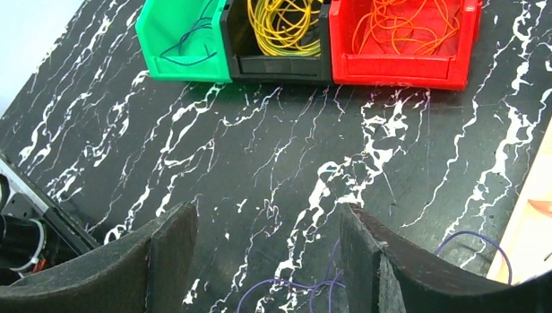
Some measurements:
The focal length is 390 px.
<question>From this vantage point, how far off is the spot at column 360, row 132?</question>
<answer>38.4 cm.</answer>
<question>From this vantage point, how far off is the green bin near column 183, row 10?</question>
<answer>51.7 cm.</answer>
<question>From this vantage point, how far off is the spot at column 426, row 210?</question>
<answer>33.1 cm.</answer>
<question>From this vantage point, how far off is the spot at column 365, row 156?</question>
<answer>37.2 cm.</answer>
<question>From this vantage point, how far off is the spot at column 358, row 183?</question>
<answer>36.5 cm.</answer>
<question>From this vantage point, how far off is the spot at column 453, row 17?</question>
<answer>38.0 cm.</answer>
